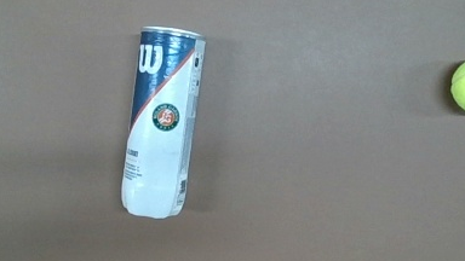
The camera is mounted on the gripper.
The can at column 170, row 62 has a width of 7 centimetres.
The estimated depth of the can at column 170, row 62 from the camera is 50 centimetres.
